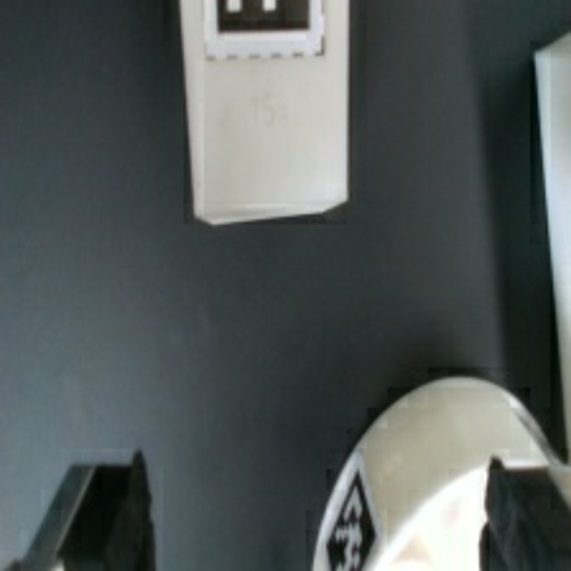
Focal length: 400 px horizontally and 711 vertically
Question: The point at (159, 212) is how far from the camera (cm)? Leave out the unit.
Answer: 12.5

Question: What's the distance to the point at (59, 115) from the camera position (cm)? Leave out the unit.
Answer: 11.8

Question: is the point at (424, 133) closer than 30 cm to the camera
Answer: yep

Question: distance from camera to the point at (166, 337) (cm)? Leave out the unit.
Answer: 13.2

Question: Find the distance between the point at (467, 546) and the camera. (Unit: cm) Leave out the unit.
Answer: 15.0

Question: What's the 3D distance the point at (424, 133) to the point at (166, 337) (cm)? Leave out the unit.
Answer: 9.1

